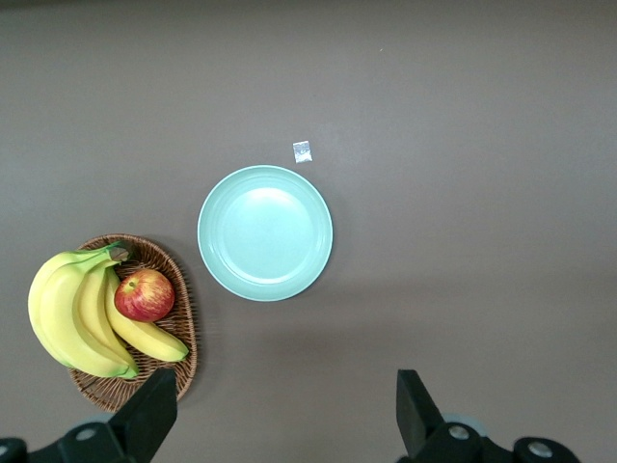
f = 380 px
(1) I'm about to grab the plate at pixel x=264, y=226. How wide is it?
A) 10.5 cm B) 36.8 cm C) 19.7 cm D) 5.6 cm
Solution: C
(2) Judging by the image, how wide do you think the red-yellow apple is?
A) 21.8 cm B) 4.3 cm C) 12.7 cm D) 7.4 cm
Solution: D
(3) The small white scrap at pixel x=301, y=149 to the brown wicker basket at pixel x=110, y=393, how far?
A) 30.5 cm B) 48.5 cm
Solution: B
